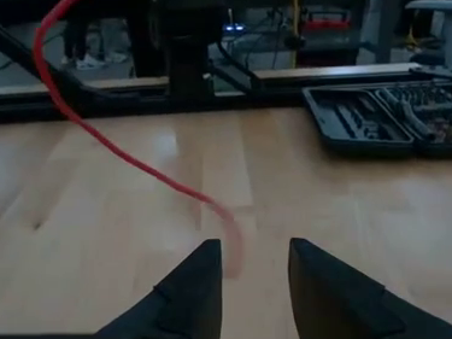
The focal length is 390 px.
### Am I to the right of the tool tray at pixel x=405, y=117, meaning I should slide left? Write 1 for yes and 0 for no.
0

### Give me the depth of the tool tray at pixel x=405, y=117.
Roughly 416 mm.

